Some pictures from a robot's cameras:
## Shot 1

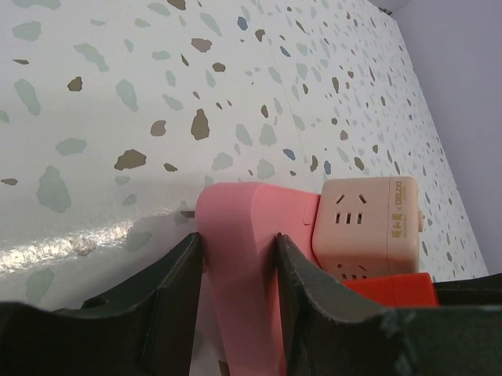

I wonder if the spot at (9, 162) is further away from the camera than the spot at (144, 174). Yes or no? no
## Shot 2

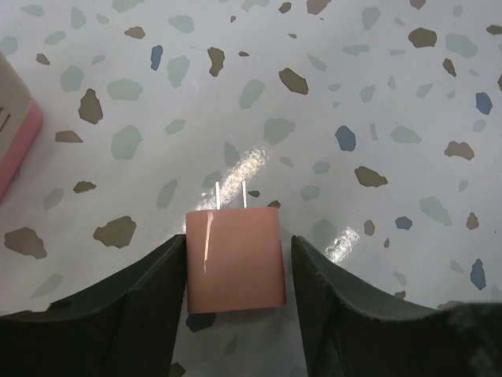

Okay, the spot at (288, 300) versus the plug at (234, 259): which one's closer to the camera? plug at (234, 259)
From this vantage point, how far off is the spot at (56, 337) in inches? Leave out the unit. 1.9
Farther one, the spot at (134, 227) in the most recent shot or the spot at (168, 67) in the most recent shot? spot at (168, 67) in the most recent shot
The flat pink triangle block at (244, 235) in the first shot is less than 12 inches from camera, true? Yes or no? yes
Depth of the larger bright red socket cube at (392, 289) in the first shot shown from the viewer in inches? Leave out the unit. 5.5
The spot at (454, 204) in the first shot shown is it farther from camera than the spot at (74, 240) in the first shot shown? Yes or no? yes
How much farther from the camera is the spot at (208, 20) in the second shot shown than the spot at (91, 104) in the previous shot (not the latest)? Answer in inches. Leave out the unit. 1.0
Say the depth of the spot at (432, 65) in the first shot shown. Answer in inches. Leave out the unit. 26.2
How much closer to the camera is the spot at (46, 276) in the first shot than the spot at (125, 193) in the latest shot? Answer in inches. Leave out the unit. 1.0
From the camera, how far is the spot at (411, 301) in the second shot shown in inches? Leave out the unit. 6.2
